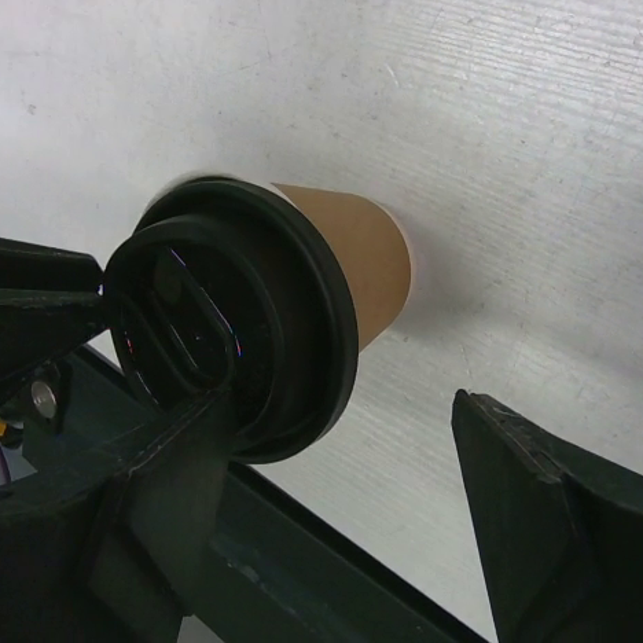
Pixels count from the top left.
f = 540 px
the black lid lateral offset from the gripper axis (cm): left 2.9
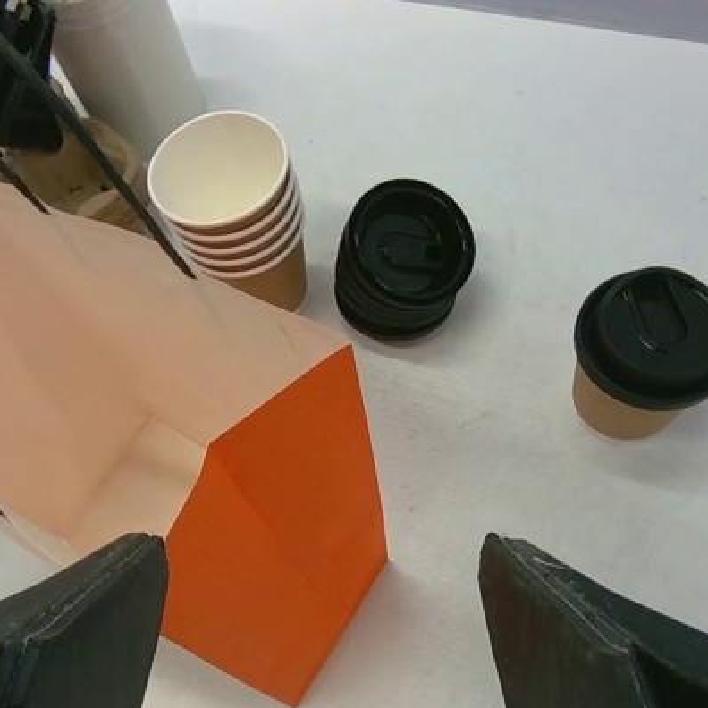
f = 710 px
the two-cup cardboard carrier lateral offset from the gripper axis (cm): left 13.8
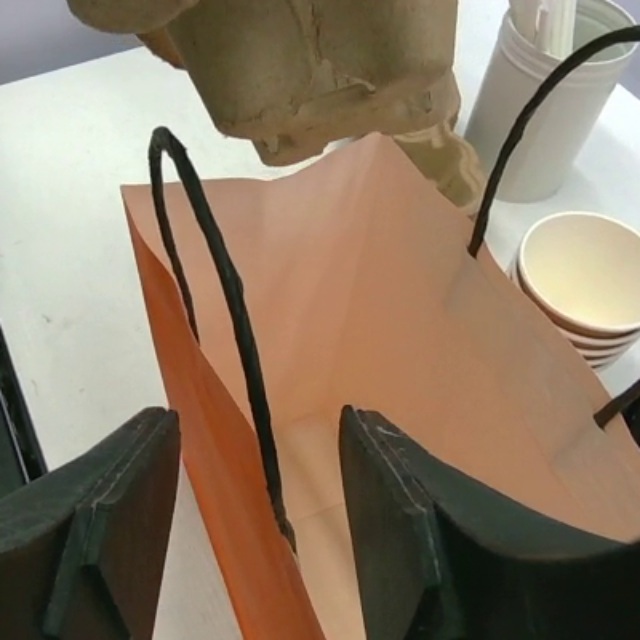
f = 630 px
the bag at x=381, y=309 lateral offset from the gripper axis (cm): right 6.7
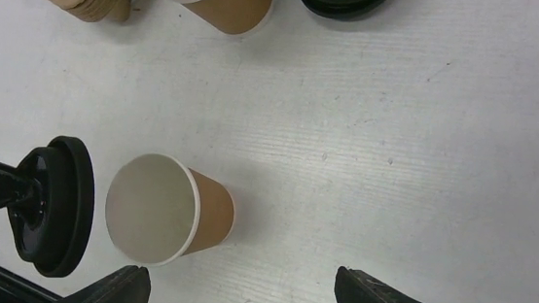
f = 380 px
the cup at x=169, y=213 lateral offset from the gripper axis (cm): left 6.7
